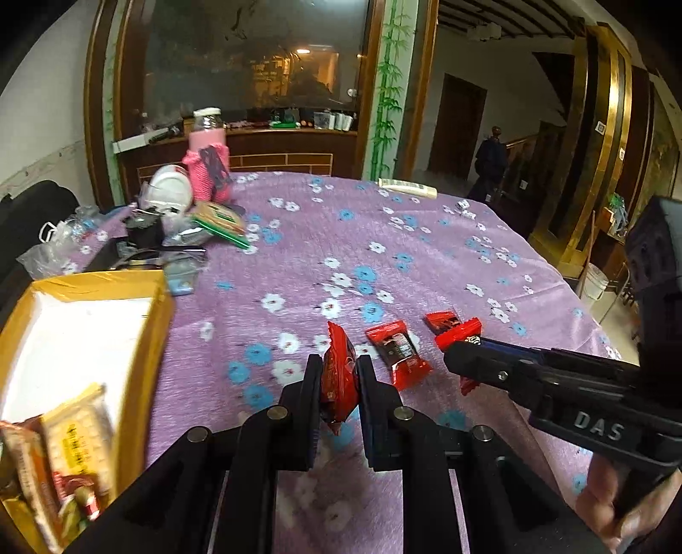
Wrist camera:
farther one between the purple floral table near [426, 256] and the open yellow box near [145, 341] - The purple floral table
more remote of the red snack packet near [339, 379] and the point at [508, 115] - The point at [508, 115]
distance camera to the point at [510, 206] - 253 cm
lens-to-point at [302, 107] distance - 104 cm
